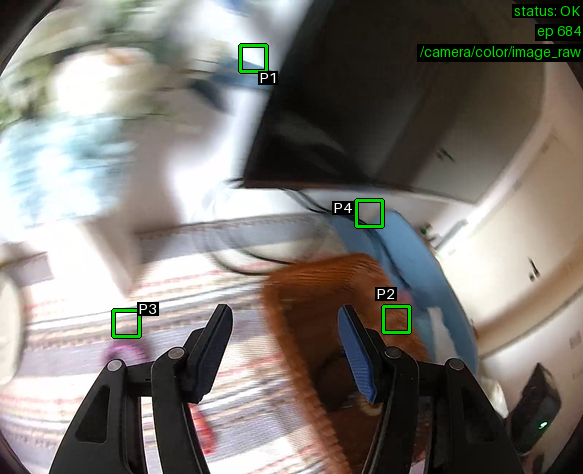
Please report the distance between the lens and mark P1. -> 15.1 cm
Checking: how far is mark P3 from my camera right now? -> 19.7 cm
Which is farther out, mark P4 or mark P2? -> mark P4
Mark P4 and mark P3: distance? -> 53.4 cm
